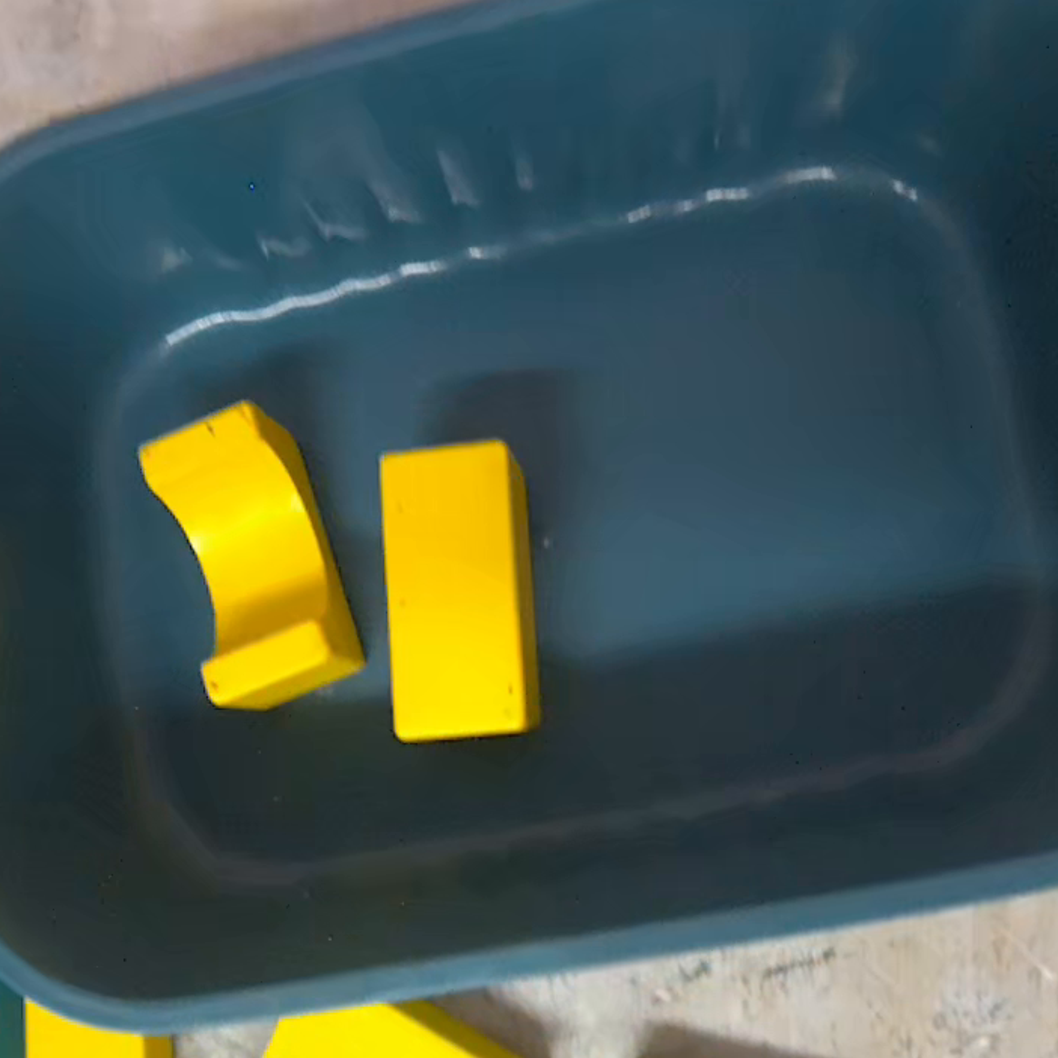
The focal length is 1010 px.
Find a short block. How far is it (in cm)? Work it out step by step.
Position in the image: (458, 585)
Edges: (388, 595), (531, 586)
Apparent size = sqrt((531 - 388)^2 + (595 - 586)^2) = 143 px
Actual size ≈ 3.1 cm
Depth = focal length * actual size / apparent size = 1010 * 3.1 / 143 = 21.9 cm
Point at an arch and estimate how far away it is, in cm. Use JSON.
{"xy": [253, 553], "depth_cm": 23.3}
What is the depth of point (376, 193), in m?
0.224
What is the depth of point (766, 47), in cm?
20.5
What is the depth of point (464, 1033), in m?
0.232
